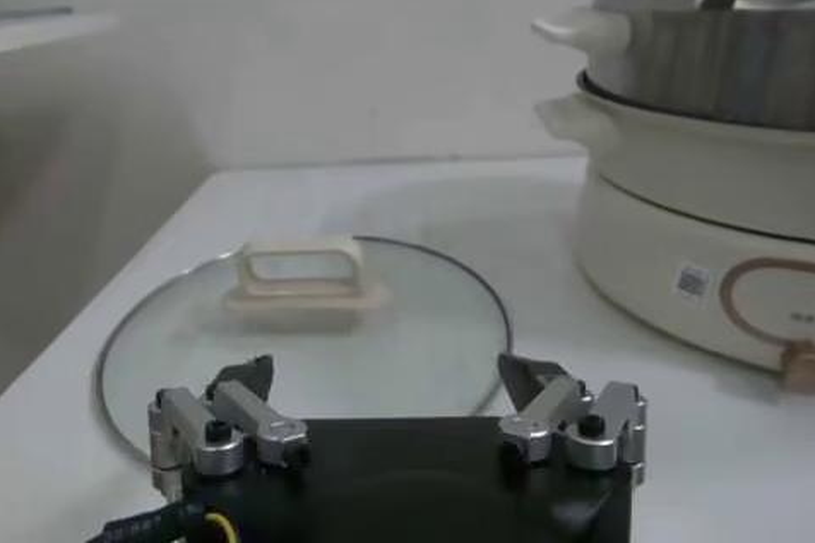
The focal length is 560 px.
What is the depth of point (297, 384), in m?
0.352
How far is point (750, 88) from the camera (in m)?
0.273
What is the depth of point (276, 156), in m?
0.733
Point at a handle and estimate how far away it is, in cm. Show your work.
Pixel: (594, 31)
Edges: (533, 23), (628, 38)
Apparent size = sqrt((628 - 533)^2 + (38 - 23)^2) = 96 px
Physical size: about 6.3 cm
Distance = focal length * physical size / apparent size = 560 * 6.3 / 96 = 36.8 cm
